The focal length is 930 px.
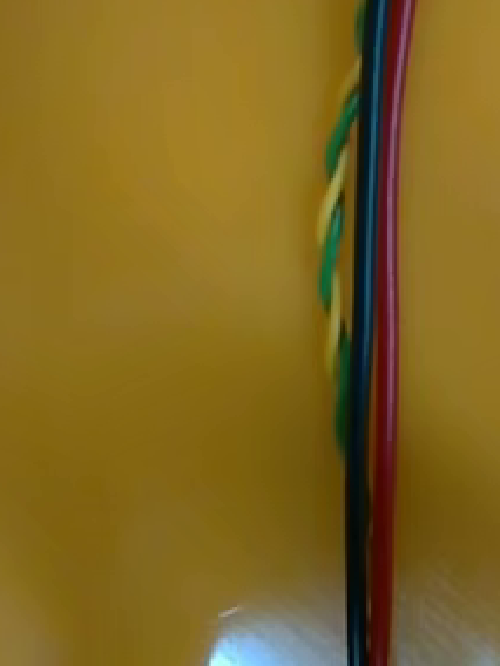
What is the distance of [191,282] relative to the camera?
84 millimetres

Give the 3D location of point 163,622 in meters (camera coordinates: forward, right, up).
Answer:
(0.096, -0.009, -0.030)

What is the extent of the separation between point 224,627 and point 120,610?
0.011 metres

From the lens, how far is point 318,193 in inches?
3.14

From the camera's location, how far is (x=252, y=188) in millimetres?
81

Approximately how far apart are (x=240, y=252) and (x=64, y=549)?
36mm

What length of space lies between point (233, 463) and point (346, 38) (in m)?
0.040

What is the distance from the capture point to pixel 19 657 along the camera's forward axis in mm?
100

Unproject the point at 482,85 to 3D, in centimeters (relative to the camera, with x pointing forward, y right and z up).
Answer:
(7.5, 1.9, 2.0)

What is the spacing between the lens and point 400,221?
0.263ft

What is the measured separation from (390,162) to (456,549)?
1.57 inches

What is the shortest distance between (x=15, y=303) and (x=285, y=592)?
0.039m

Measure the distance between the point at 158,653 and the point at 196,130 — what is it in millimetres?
54

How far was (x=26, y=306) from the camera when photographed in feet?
0.281

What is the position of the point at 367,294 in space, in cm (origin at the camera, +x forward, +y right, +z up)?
(7.8, 1.0, 0.3)

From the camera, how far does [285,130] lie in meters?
0.079

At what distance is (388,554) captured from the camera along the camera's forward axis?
0.088 meters

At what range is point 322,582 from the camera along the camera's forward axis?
93mm
